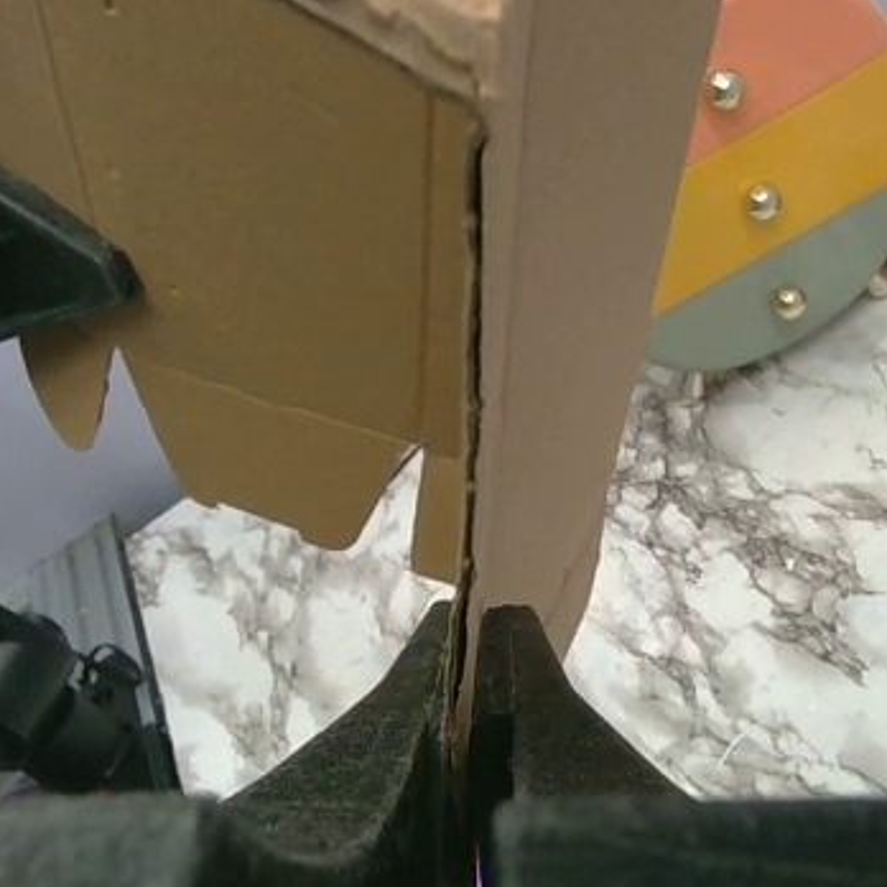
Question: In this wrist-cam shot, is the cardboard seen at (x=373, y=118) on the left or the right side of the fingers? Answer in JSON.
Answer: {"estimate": "left"}

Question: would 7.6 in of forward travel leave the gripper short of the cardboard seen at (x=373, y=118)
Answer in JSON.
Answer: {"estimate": false}

